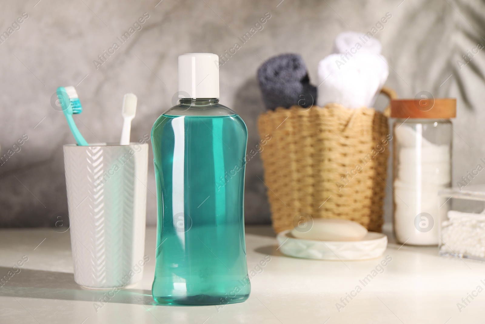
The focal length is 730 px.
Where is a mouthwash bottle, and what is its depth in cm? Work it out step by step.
Location: (200, 192)
Edges: (198, 53), (200, 303)
Apparent size = sqrt((200 - 198)^2 + (303 - 53)^2) = 250 px
True size ≈ 20.3 cm
Depth = focal length * true size / apparent size = 730 * 20.3 / 250 = 59.3 cm
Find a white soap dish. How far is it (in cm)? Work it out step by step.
Location: (333, 247)
Edges: (278, 245), (386, 247)
Apparent size = sqrt((386 - 278)^2 + (247 - 245)^2) = 108 px
True size ≈ 10.7 cm
Depth = focal length * true size / apparent size = 730 * 10.7 / 108 = 72.3 cm
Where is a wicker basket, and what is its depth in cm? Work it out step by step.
Location: (325, 163)
Edges: (261, 158), (386, 168)
Apparent size = sqrt((386 - 261)^2 + (168 - 158)^2) = 125 px
True size ≈ 13.7 cm
Depth = focal length * true size / apparent size = 730 * 13.7 / 125 = 80.0 cm
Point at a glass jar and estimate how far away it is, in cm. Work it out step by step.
Location: (420, 166)
Edges: (414, 245), (426, 99)
Apparent size = sqrt((426 - 414)^2 + (245 - 99)^2) = 146 px
True size ≈ 15.8 cm
Depth = focal length * true size / apparent size = 730 * 15.8 / 146 = 79.0 cm
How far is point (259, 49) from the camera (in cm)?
89.8
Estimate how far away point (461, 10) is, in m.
0.902
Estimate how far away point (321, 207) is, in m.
0.787
